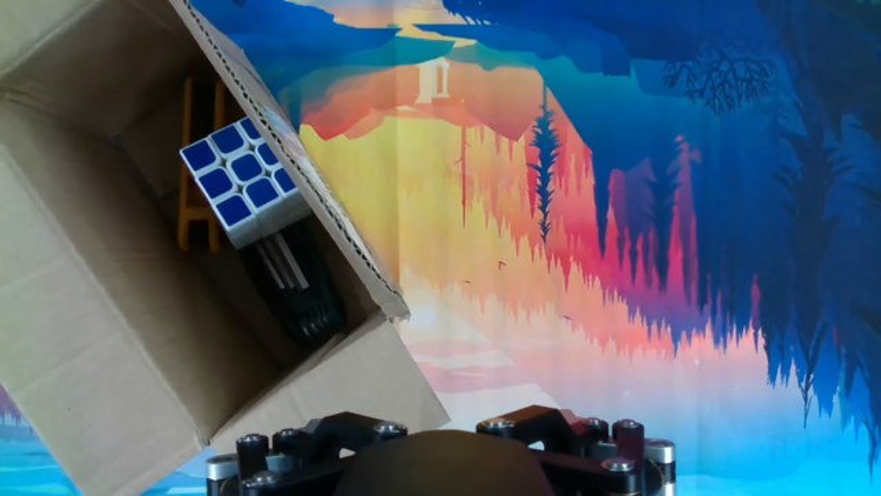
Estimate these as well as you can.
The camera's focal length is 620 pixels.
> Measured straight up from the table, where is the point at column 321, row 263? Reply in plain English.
Measured up from the table, the point at column 321, row 263 is at 2.1 cm.
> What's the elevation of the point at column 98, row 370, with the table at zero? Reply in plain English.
The point at column 98, row 370 is 14.8 cm above the table.
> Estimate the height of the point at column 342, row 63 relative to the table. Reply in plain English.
The point at column 342, row 63 is 0.0 cm above the table.
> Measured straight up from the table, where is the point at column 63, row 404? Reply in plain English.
Measured up from the table, the point at column 63, row 404 is at 15.1 cm.
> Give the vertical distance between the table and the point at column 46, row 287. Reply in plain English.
The point at column 46, row 287 is 14.9 cm above the table.
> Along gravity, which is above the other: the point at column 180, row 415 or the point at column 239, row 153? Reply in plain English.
Of the point at column 180, row 415 and the point at column 239, row 153, the point at column 180, row 415 is higher.
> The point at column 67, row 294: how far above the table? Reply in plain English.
The point at column 67, row 294 is 14.8 cm above the table.
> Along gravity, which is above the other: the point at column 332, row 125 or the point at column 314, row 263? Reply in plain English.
Of the point at column 332, row 125 and the point at column 314, row 263, the point at column 314, row 263 is higher.
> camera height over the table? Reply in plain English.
The lens's height over the table is 44.7 cm.
